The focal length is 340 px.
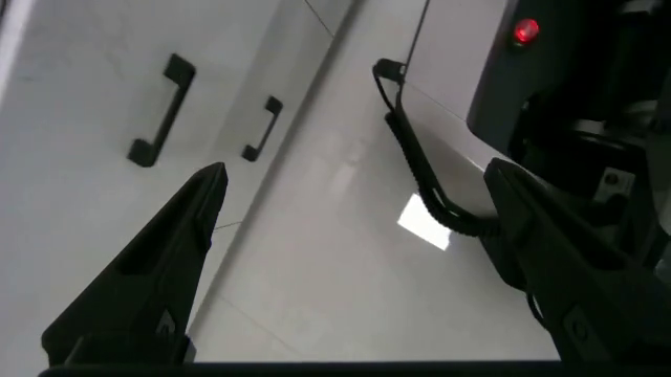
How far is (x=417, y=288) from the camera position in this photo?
2.181 ft

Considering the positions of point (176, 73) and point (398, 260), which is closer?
point (176, 73)

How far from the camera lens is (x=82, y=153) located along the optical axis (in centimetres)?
25.1

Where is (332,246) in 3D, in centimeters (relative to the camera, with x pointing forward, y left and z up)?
(70.7, 0.8, -10.7)

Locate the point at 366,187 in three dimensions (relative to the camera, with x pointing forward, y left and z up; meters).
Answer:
(0.681, -0.058, 0.012)

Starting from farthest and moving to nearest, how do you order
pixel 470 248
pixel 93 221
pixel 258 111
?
pixel 470 248
pixel 258 111
pixel 93 221

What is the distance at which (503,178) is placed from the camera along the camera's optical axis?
0.12 m

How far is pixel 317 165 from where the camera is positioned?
2.271 feet

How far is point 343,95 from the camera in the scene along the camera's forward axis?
0.67 metres

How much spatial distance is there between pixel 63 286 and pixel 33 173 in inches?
4.73

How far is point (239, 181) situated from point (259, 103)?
121 millimetres

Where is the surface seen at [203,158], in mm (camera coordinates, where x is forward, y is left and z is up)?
(373, 143, 38)

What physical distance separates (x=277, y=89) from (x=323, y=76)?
121 millimetres

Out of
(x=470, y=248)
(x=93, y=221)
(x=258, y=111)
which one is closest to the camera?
(x=93, y=221)

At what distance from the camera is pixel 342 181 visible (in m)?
0.69

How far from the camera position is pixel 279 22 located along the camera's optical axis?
36.9 centimetres

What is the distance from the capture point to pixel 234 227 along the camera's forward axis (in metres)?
0.56

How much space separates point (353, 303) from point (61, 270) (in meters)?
0.51

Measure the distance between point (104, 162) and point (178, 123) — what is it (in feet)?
0.23

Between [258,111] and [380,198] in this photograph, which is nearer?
[258,111]

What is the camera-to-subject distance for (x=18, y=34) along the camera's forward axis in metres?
0.19

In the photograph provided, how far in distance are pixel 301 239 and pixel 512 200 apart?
0.62 m
